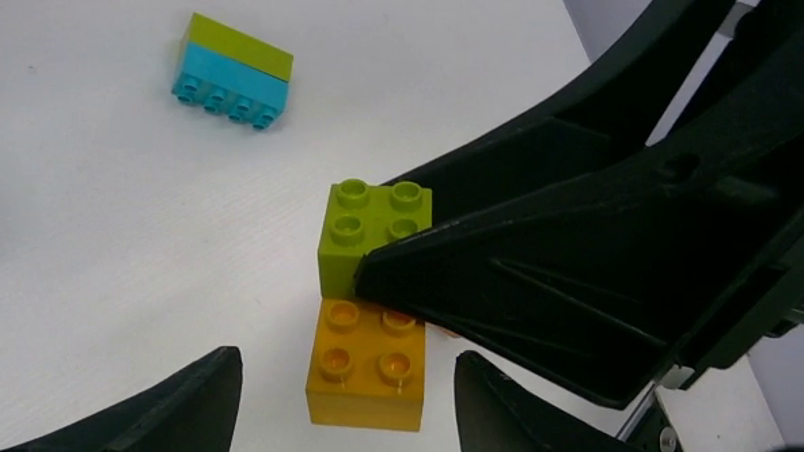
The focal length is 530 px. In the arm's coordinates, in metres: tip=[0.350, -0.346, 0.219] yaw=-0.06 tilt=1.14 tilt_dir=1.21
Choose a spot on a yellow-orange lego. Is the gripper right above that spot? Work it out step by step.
Yellow-orange lego: at (364, 383)
Going straight down, the gripper lands at: (344, 360)
Error right in the picture ≈ -0.002 m
Error up in the picture ≈ -0.006 m
Picture right, in the arm's axes = (cos(yaw), sin(yaw)) = (cos(-0.06), sin(-0.06)) = (0.998, -0.060)
Picture up, in the arm's axes = (-sin(yaw), cos(yaw)) = (0.060, 0.998)
Move = error right · picture right + error up · picture up = -0.002 · (0.998, -0.060) + (-0.006) · (0.060, 0.998) = (-0.002, -0.006) m
Target = tip + move = (0.350, -0.346) + (-0.002, -0.006) = (0.348, -0.352) m
Distance to move = √((-0.002)² + (-0.006)²) = 0.006 m
Lined up (within 0.02 m)? 0.006 < 0.02, so yes
